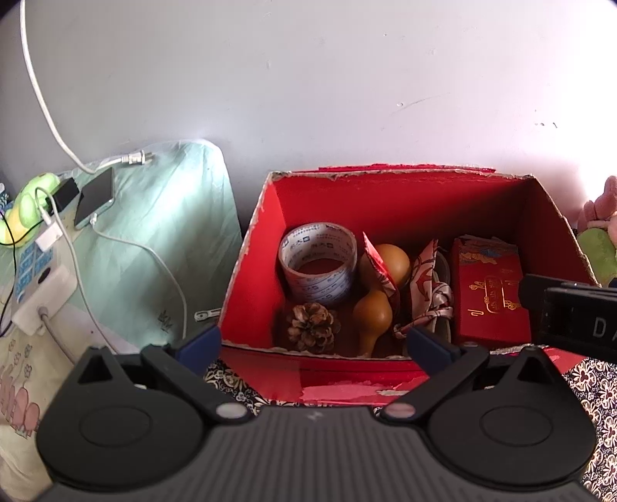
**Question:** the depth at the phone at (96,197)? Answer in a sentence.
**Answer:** From the lens, the phone at (96,197) is about 33.2 cm away.

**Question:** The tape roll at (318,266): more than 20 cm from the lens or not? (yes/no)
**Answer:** Yes

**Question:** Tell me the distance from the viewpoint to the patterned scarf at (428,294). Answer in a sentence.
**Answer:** The patterned scarf at (428,294) sits 25.9 cm from the camera.

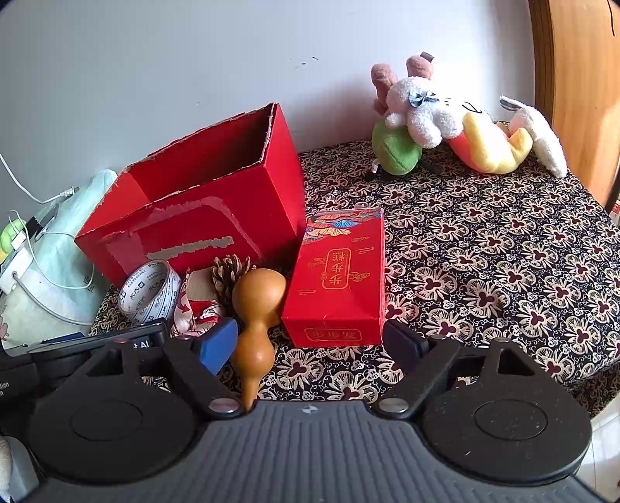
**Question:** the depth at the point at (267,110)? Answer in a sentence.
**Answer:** From the lens, the point at (267,110) is about 38.3 cm away.

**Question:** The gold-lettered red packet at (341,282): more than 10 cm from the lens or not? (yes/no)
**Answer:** Yes

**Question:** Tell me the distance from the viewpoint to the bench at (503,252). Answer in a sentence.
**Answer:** The bench at (503,252) sits 26.0 cm from the camera.

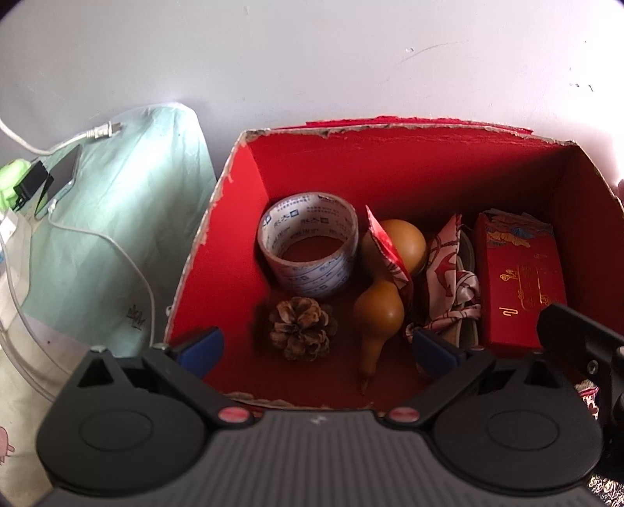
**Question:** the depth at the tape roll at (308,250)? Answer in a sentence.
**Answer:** From the lens, the tape roll at (308,250) is about 29.6 cm away.

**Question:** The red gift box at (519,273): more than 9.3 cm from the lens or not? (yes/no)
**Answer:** Yes

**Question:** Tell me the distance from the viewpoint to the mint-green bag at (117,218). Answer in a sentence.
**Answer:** The mint-green bag at (117,218) sits 23.6 cm from the camera.

